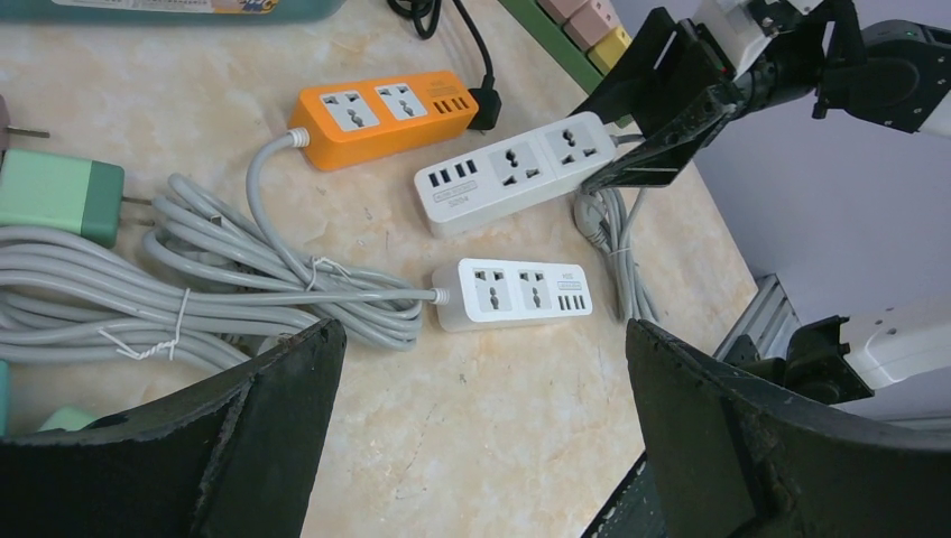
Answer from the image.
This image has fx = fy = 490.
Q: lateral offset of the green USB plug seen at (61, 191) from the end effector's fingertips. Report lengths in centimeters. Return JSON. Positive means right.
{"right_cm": -20.4}
